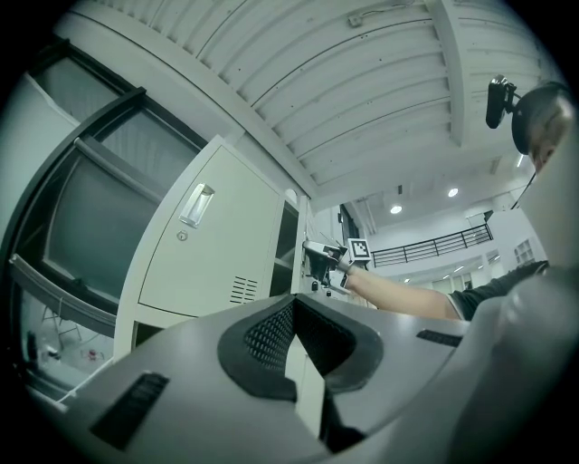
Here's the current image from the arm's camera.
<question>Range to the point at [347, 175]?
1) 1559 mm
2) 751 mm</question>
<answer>1</answer>
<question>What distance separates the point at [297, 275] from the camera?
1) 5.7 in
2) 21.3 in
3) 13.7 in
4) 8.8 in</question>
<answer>3</answer>
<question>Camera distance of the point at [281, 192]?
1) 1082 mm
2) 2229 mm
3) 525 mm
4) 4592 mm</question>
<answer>3</answer>
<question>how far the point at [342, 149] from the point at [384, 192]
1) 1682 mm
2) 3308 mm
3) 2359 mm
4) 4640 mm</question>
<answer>4</answer>
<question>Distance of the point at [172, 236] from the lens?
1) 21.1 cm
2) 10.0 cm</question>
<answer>1</answer>
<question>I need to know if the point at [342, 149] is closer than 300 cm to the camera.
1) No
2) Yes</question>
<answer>2</answer>
